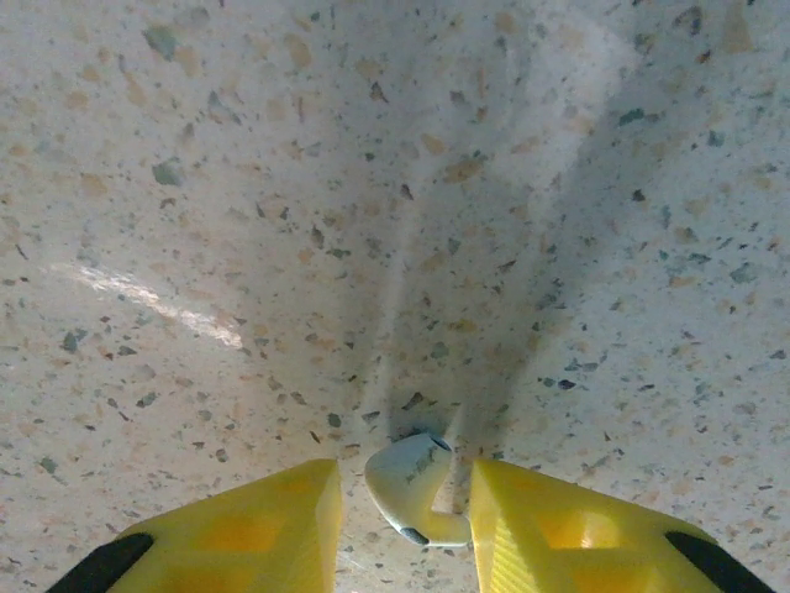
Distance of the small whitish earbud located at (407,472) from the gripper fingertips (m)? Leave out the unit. 0.010
